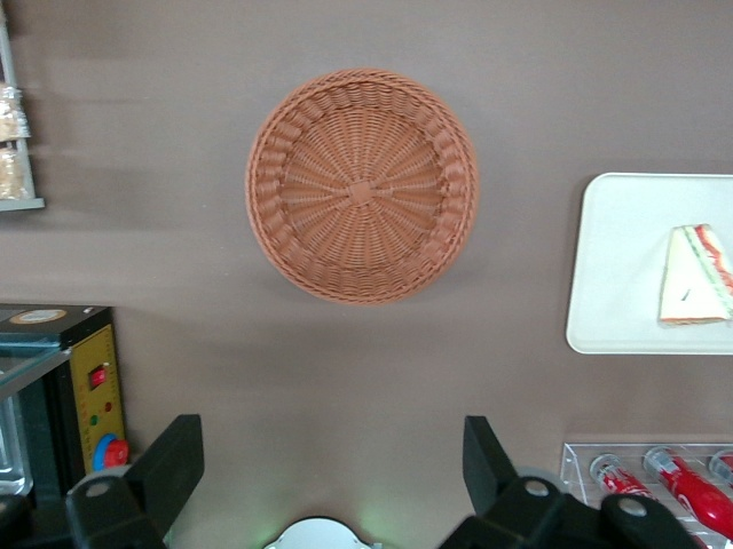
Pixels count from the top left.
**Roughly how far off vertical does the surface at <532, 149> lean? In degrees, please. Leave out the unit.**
90

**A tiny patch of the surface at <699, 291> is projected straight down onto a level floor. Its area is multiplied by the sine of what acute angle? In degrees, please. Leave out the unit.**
12

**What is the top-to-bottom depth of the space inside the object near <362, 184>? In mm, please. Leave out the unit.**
44

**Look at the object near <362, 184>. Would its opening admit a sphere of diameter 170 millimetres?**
yes

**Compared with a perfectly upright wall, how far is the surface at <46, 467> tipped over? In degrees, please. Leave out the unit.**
79

